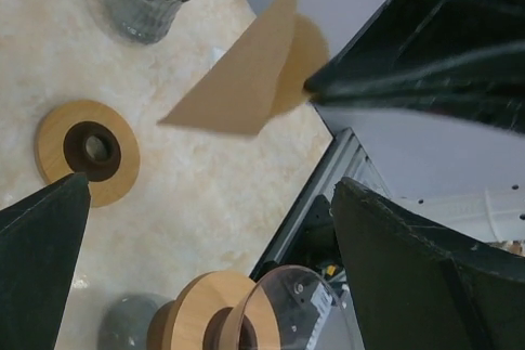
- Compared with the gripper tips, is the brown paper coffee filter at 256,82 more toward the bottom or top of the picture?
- Top
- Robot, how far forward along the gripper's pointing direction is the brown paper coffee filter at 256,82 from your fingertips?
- 5.4 centimeters
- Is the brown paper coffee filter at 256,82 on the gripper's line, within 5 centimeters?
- Yes
